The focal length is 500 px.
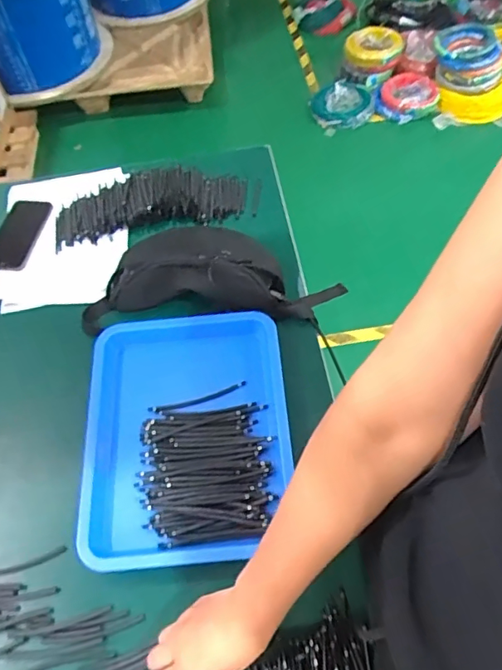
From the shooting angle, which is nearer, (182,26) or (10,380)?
(10,380)

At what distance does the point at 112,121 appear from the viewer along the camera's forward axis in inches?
87.03

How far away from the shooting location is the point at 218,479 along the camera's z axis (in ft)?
2.06

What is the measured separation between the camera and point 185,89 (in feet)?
6.92

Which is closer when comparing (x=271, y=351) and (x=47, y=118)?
(x=271, y=351)

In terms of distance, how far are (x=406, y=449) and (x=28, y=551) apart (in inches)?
19.82

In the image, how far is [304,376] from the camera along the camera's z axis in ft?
2.53

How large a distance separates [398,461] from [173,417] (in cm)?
38.8

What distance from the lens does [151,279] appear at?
0.73m

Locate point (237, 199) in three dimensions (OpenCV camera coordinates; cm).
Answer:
(-2.4, -24.6, 89.9)

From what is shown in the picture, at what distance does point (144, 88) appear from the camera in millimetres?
2093

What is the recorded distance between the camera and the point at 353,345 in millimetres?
1569

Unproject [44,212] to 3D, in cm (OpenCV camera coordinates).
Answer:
(-38.7, -22.9, 92.5)

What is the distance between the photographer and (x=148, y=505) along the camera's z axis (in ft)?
2.04

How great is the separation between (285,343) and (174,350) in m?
0.17

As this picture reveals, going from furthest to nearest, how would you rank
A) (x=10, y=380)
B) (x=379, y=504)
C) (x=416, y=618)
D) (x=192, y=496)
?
(x=10, y=380) > (x=192, y=496) > (x=379, y=504) > (x=416, y=618)

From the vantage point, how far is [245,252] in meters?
0.78

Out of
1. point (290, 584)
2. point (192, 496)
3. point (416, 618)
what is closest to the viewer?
point (416, 618)

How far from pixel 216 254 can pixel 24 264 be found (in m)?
0.34

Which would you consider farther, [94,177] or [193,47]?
[193,47]

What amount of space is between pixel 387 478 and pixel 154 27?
2.42m

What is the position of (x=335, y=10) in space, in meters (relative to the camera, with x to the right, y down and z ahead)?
(0.423, -1.625, 2.472)

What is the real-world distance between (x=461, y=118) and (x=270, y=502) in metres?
2.09
